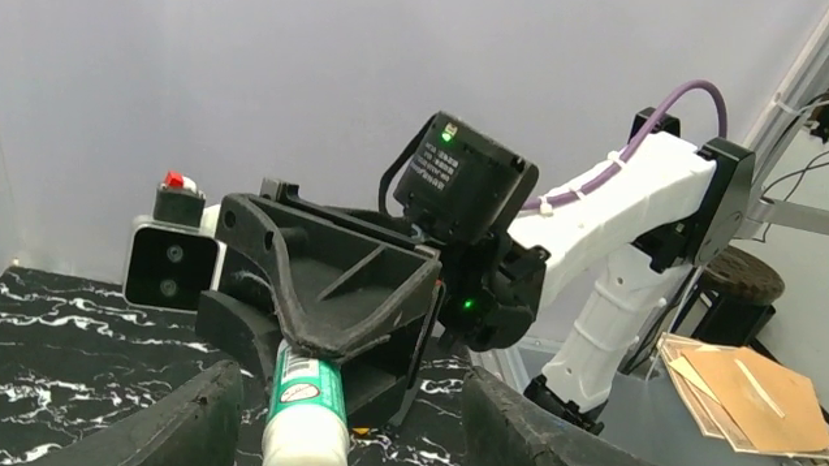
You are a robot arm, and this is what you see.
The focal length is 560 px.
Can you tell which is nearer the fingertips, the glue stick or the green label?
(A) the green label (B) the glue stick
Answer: A
